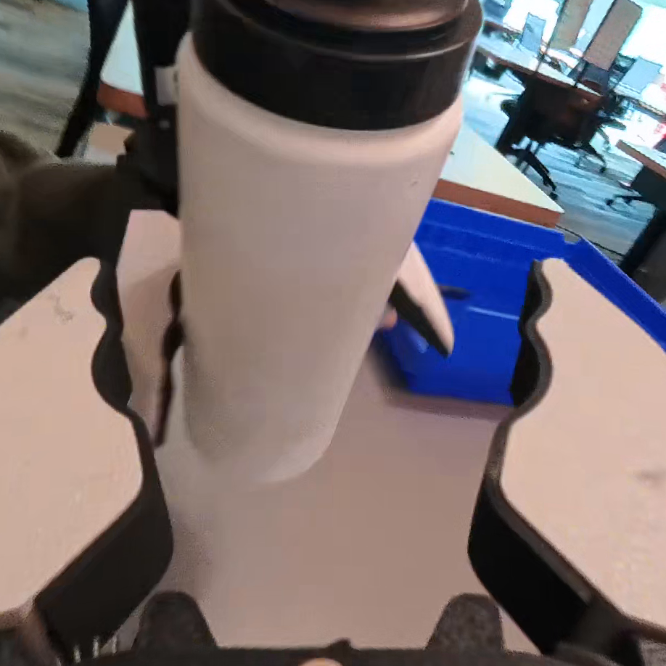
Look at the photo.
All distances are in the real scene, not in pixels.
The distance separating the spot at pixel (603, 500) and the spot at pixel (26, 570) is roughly 2.6 in.
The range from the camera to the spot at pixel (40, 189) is 12.7 in.
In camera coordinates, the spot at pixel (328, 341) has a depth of 6.9 in.
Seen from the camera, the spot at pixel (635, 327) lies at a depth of 4.0 in.
